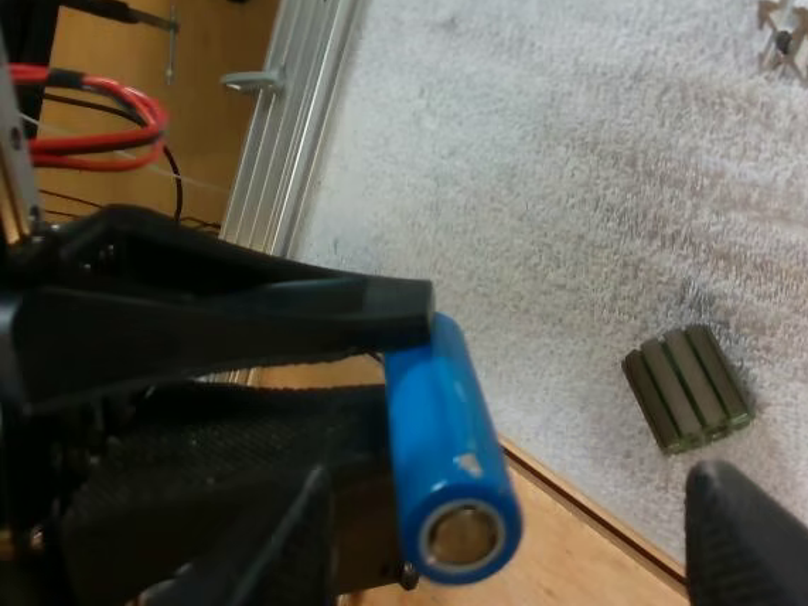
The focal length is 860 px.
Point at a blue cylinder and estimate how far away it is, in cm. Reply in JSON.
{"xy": [457, 507], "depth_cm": 12.4}
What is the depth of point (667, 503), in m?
0.38
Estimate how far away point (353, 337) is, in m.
0.16
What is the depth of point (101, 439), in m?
0.18
